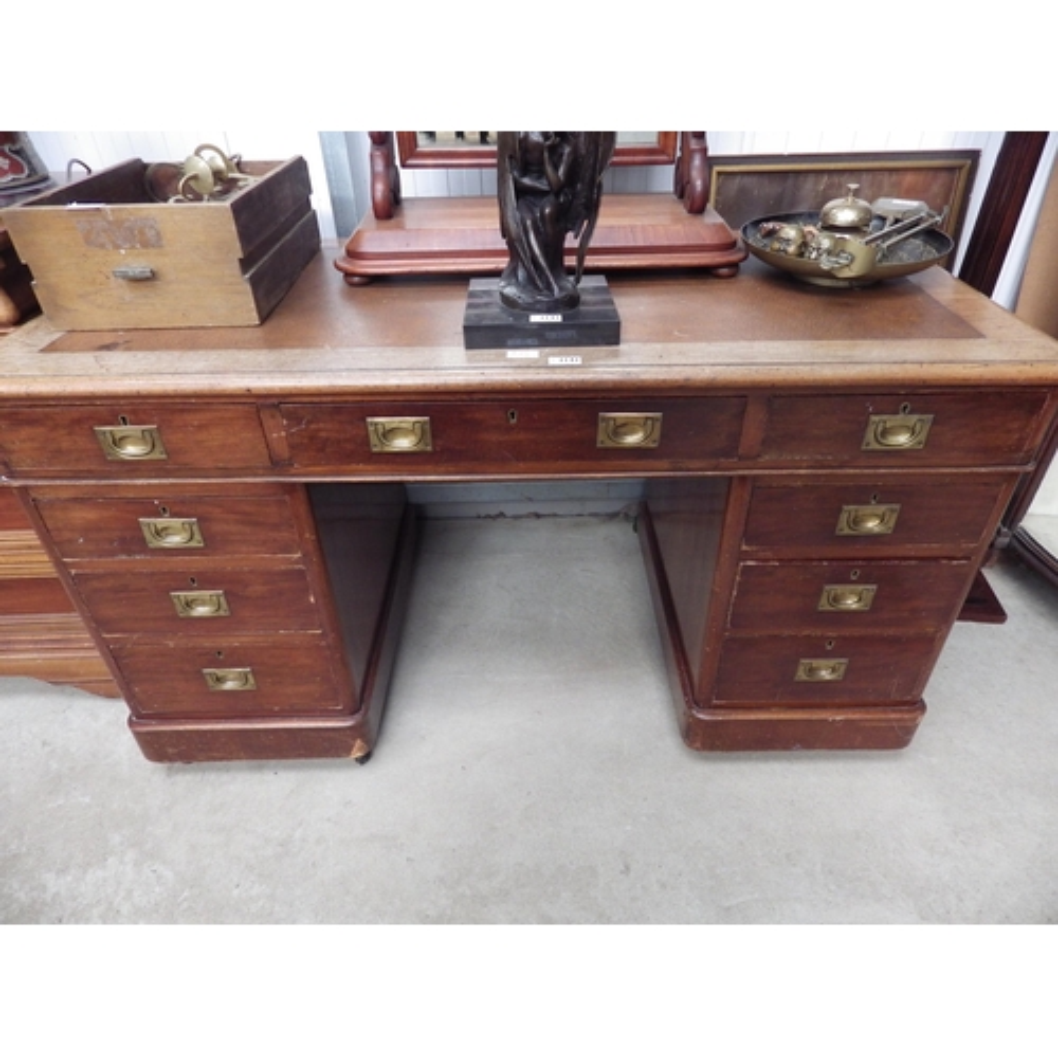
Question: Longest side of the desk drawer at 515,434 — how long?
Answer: The overall length of the desk drawer at 515,434 works out to 2.0 ft.

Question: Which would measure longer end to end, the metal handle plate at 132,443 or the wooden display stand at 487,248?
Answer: The larger object between the metal handle plate at 132,443 and the wooden display stand at 487,248 turns out to be the wooden display stand.

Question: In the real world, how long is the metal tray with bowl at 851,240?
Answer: The span of the metal tray with bowl at 851,240 along its longest direction is 1.0 ft.

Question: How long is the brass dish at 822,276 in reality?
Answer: The physical length of the brass dish at 822,276 comes to roughly 1.0 ft.

